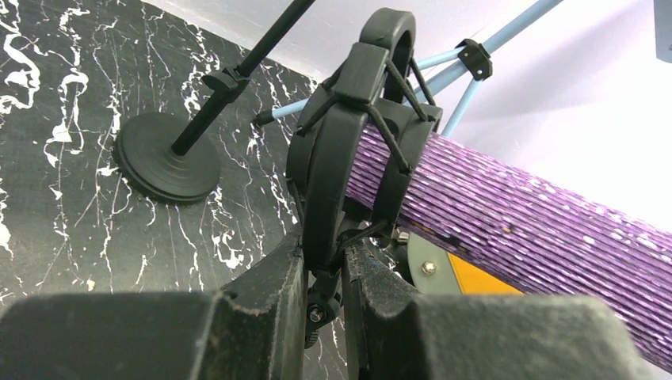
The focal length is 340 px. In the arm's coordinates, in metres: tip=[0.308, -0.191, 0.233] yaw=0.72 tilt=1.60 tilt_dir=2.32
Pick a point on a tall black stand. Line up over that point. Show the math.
Tall black stand: pixel (164, 153)
Going straight down, the gripper lands at: (324, 234)
Gap right in the image ≈ -0.044 m
Gap up in the image ≈ 0.179 m
Image right, in the arm's axes = (cos(yaw), sin(yaw)) = (cos(0.72), sin(0.72)) = (0.752, 0.659)
Image up, in the arm's axes = (-sin(yaw), cos(yaw)) = (-0.659, 0.752)
Move = gap right × image right + gap up × image up = -0.044 × (0.752, 0.659) + 0.179 × (-0.659, 0.752) = (-0.151, 0.106) m
New position = tip + move = (0.308, -0.191) + (-0.151, 0.106) = (0.157, -0.085) m
Length of the move = √((-0.151)² + 0.106²) = 0.184 m
Already lined up (within 0.02 m)? 0.184 ≥ 0.02, so no
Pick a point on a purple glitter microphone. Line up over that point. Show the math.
Purple glitter microphone: pixel (561, 245)
Going straight down, the gripper lands at: (324, 234)
Gap right in the image ≈ 0.034 m
Gap up in the image ≈ -0.026 m
Image right, in the arm's axes = (cos(yaw), sin(yaw)) = (cos(0.72), sin(0.72)) = (0.752, 0.659)
Image up, in the arm's axes = (-sin(yaw), cos(yaw)) = (-0.659, 0.752)
Move = gap right × image right + gap up × image up = 0.034 × (0.752, 0.659) + (-0.026) × (-0.659, 0.752) = (0.043, 0.003) m
New position = tip + move = (0.308, -0.191) + (0.043, 0.003) = (0.351, -0.188) m
Length of the move = √(0.043² + 0.003²) = 0.043 m
Already lined up (within 0.02 m)? 0.043 ≥ 0.02, so no
